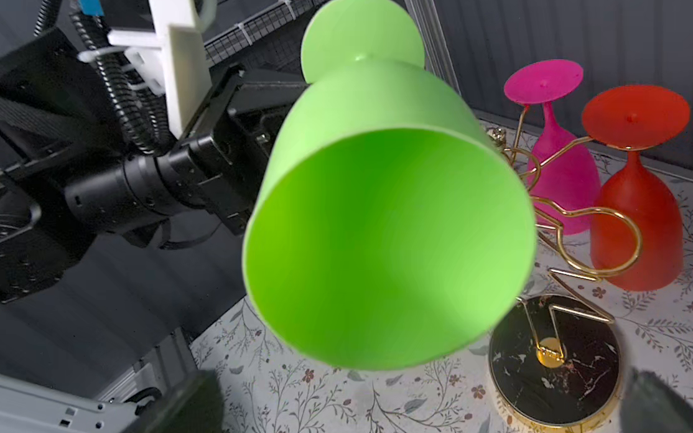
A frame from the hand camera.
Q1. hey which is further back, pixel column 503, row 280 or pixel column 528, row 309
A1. Pixel column 528, row 309

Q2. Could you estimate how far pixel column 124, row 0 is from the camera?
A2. About 8.4 inches

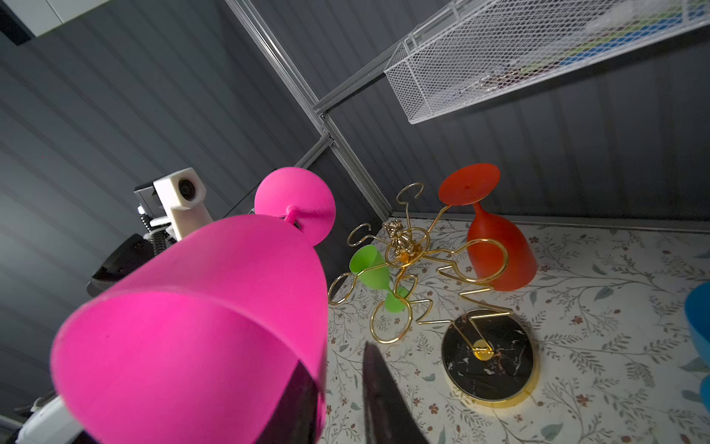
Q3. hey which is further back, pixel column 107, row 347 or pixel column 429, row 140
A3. Pixel column 429, row 140

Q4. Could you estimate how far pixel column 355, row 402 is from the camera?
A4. About 21.7 inches

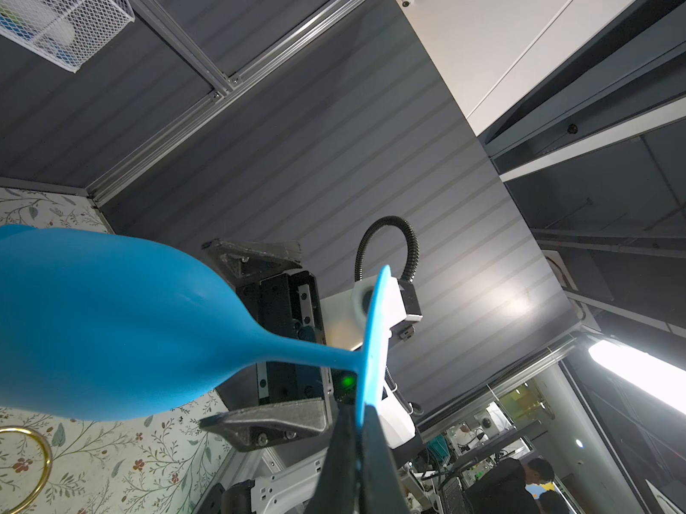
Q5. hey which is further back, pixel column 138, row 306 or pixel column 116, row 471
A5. Pixel column 116, row 471

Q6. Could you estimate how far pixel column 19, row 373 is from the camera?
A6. About 4.3 inches

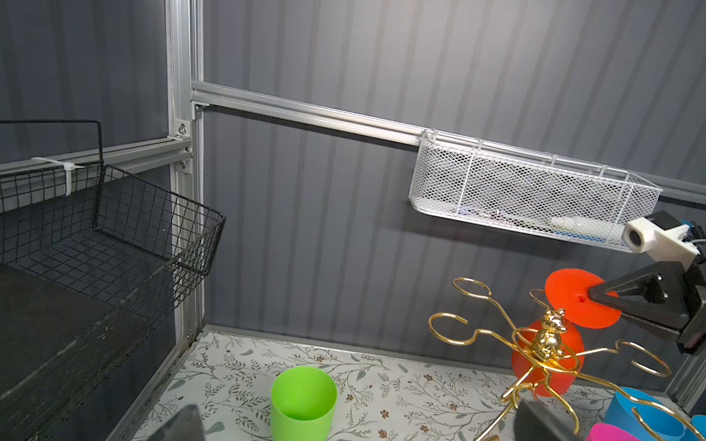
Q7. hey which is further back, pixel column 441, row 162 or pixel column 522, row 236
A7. Pixel column 522, row 236

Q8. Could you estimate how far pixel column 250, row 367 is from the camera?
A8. About 24.7 inches

